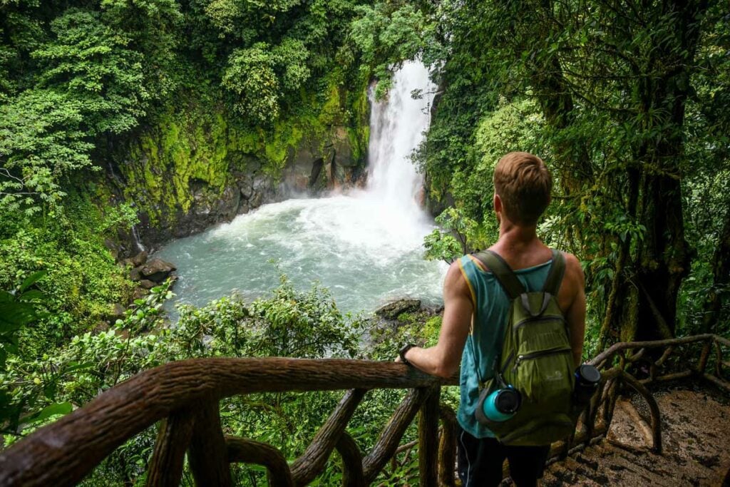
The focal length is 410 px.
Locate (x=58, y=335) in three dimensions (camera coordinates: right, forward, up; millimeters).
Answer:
(-6875, 9219, -2065)

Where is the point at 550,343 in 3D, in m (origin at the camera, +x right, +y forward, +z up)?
(0.58, 1.28, -0.31)

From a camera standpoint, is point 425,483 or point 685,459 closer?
point 425,483

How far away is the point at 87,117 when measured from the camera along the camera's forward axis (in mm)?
11516

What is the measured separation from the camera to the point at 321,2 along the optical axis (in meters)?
14.9

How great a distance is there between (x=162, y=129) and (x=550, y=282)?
16.0m

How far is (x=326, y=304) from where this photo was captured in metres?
5.64

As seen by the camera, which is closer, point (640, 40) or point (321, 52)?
point (640, 40)

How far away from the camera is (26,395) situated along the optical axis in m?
3.32

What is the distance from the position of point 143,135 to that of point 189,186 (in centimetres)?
229

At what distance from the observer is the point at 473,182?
10.4 metres

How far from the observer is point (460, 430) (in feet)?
5.76

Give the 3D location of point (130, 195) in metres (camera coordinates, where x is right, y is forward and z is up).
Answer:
(-7.92, 13.89, 1.64)

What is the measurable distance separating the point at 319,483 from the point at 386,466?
3.25 ft

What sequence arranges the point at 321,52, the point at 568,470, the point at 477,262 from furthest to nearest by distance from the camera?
the point at 321,52 → the point at 568,470 → the point at 477,262

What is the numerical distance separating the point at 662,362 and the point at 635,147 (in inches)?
87.7

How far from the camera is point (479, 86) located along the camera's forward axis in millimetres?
11883

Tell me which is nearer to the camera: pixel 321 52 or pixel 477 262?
pixel 477 262

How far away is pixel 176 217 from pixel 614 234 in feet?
47.0

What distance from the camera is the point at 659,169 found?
347 cm

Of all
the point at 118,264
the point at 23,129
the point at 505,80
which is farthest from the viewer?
the point at 118,264

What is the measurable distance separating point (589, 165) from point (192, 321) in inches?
184

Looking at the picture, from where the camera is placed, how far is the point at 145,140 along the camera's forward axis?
14.2 meters
